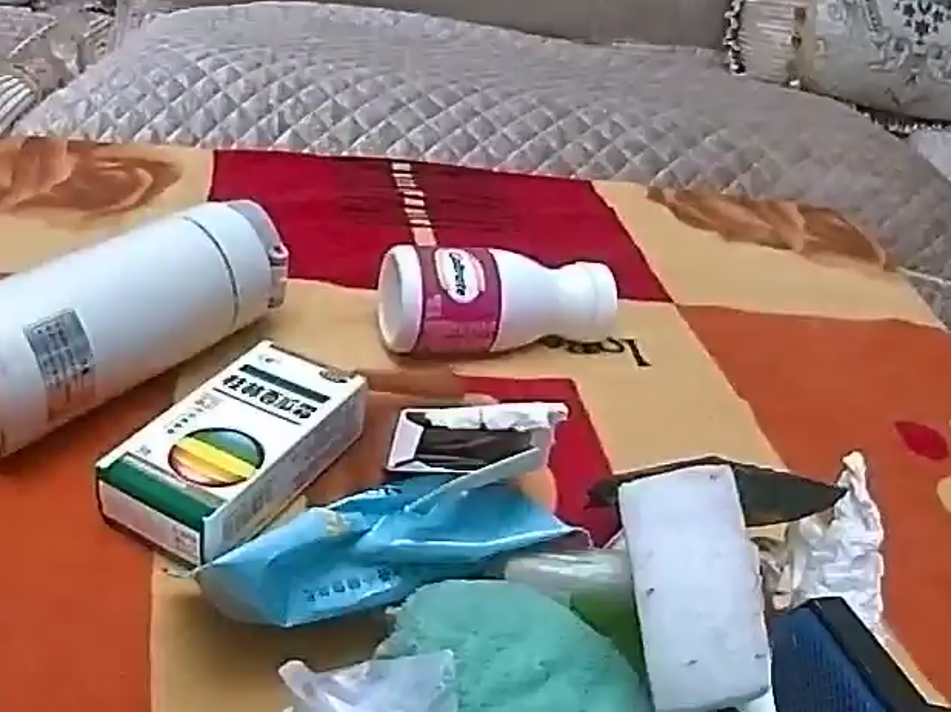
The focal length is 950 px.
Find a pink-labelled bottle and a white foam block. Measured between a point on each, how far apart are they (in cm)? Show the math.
Pink-labelled bottle: pixel (485, 299), depth ≈ 42.2 cm
White foam block: pixel (700, 598), depth ≈ 20.7 cm
Gap across the image ≈ 8.5 cm
Depth gap = 42.2 - 20.7 = 21.5 cm
Total distance = √(gap across the image² + depth gap²) = √(8.5² + 21.5²) = 23.1 cm
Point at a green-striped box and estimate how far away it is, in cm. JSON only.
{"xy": [231, 468], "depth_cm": 32.3}
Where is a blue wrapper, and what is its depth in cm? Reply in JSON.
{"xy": [377, 560], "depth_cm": 26.9}
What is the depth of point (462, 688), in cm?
22.7
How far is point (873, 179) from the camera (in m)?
1.14
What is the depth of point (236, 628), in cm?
29.5
